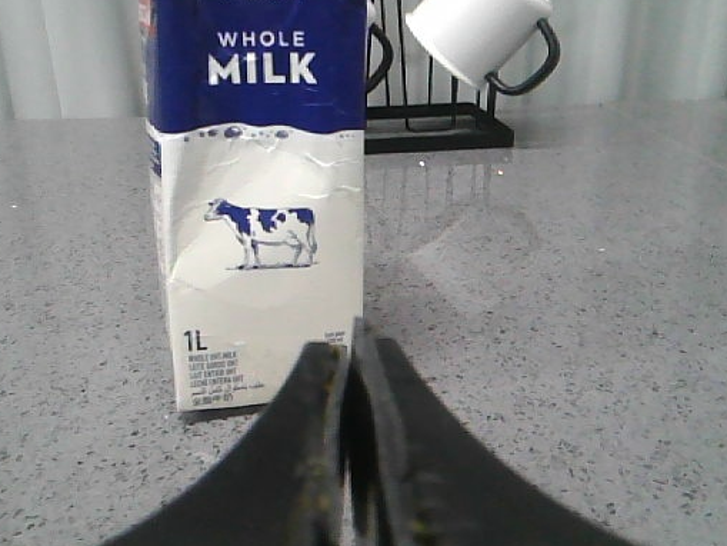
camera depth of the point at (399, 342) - 13.0 in.
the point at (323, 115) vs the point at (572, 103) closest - The point at (323, 115).
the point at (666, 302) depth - 14.2 in.
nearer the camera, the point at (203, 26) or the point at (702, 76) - The point at (203, 26).
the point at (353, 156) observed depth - 9.7 in.
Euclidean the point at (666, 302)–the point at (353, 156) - 7.9 in.
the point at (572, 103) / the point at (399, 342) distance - 22.0 in.
